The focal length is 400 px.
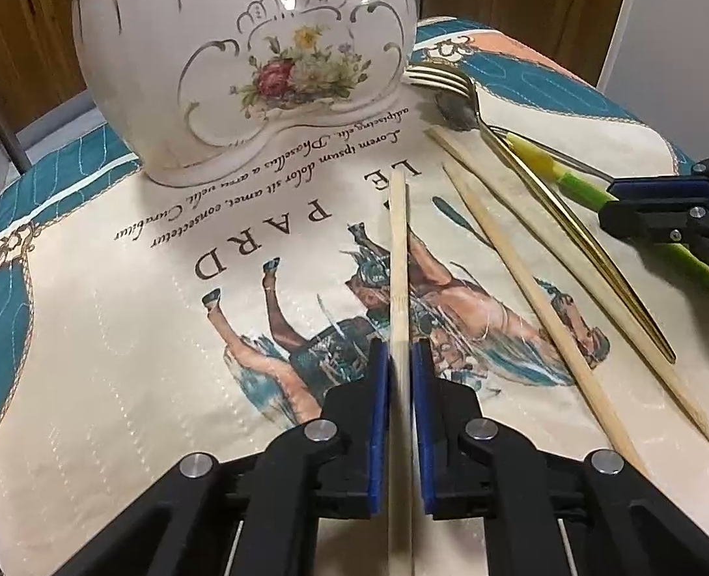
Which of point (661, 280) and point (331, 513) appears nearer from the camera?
point (331, 513)

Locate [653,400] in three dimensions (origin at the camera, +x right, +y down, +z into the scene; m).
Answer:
(0.107, 0.044, 0.112)

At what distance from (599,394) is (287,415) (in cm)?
10.3

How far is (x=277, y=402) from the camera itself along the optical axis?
0.410 ft

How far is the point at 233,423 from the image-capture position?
0.121m

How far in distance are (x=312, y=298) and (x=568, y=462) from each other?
0.333 ft

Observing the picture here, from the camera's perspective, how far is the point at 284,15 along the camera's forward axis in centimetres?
14.1

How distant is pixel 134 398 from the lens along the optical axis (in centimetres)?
12.5

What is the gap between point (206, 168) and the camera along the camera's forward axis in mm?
179

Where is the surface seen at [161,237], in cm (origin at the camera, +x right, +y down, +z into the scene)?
(-8.8, -2.1, 16.5)

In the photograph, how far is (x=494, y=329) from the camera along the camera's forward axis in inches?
5.26

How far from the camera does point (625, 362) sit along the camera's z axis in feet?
0.398

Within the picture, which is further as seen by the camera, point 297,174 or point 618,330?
point 297,174

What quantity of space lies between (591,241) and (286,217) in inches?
5.22

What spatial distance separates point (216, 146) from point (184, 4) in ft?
0.231

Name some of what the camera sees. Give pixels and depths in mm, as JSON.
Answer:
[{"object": "cloth", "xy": [96, 324], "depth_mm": 142}, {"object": "wooden chopstick", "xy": [399, 246], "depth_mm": 154}, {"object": "white floral two-pot ceramic holder", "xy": [245, 45], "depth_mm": 137}, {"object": "gold fork", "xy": [538, 193], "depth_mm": 168}]

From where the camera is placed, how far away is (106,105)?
0.137m

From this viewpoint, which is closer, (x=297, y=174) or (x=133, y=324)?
(x=133, y=324)
